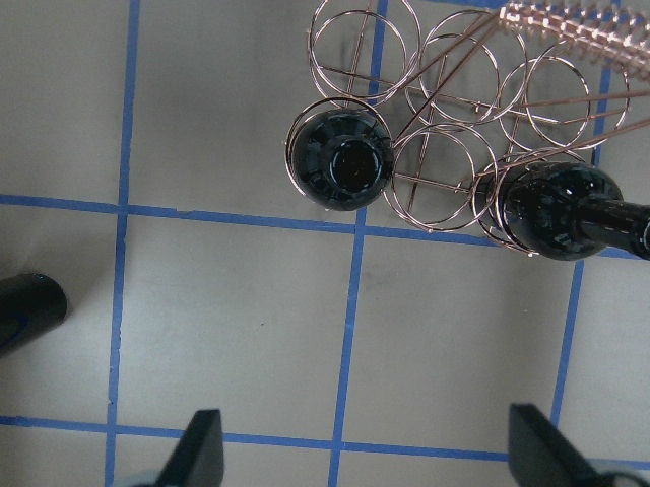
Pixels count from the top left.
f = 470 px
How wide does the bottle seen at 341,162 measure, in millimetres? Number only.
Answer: 69
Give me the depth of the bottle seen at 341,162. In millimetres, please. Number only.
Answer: 224
